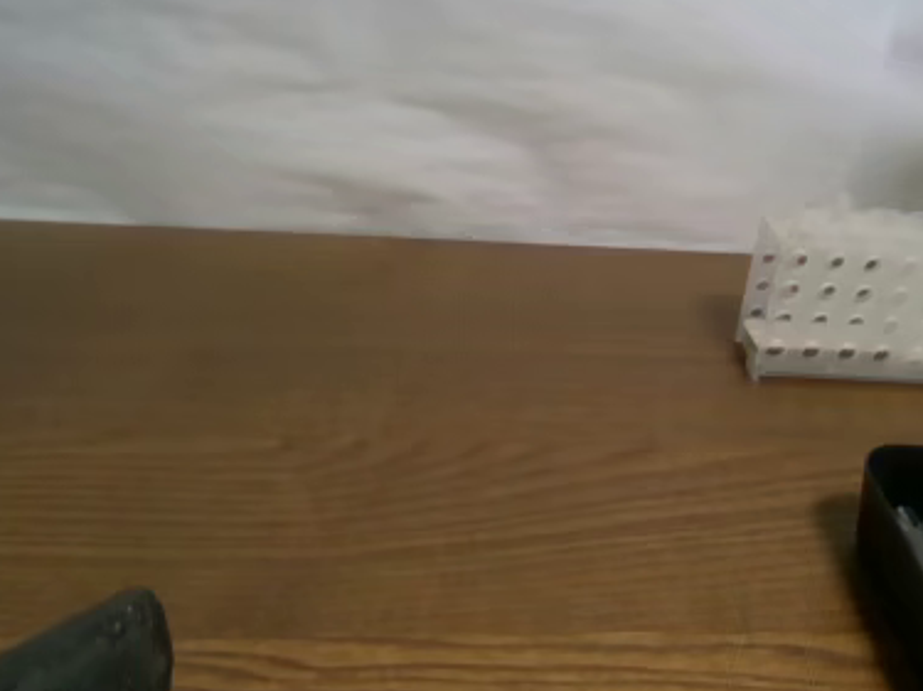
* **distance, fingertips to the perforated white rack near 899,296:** 42.9 cm
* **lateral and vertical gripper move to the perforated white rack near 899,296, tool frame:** 18.1 cm to the right / 10.9 cm down
